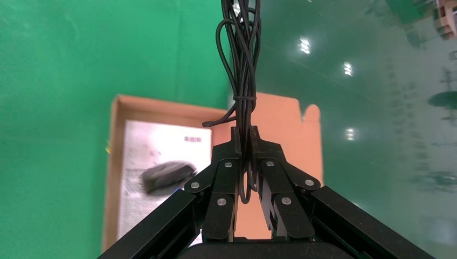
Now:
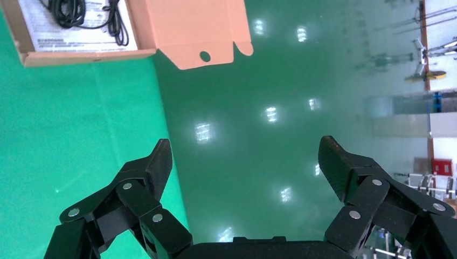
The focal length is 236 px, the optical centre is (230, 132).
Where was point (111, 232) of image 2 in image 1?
on the gripper
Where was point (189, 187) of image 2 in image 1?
out of view
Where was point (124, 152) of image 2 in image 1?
out of view
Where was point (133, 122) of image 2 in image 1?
out of view
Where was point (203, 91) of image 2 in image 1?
out of view
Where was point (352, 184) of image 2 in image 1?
on the gripper
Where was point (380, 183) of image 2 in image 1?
on the gripper
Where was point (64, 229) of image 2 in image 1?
on the gripper
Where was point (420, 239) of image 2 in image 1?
on the gripper
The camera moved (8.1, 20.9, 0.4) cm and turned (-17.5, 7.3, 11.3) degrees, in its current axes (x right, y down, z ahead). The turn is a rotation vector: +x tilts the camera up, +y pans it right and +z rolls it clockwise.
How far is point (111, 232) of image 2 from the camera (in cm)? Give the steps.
Same point in image 1: it moves with the camera, so can't triangulate
Estimated depth ≈ 9.7 cm
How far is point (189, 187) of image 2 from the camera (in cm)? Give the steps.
Same point in image 1: out of view, so can't triangulate
Estimated depth ≈ 49.4 cm
